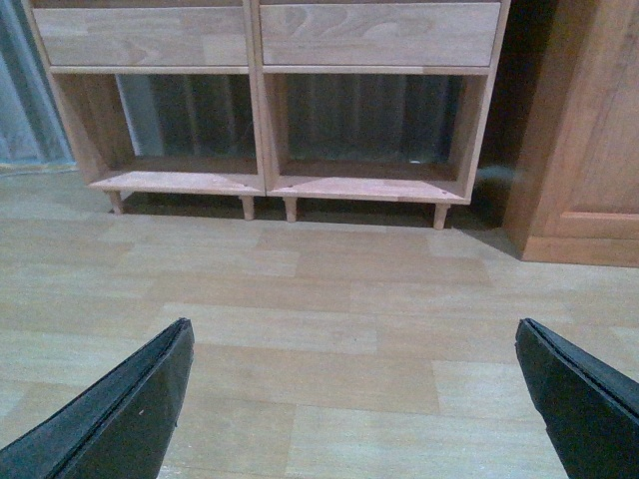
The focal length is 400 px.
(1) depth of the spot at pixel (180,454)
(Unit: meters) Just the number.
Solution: 0.606
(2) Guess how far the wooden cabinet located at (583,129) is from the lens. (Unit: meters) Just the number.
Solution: 0.870
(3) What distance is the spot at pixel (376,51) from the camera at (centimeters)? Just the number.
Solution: 95.3
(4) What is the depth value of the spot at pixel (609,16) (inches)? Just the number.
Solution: 30.1
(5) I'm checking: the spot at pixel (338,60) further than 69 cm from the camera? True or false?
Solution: True.
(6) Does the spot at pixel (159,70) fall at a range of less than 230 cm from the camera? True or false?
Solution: True.
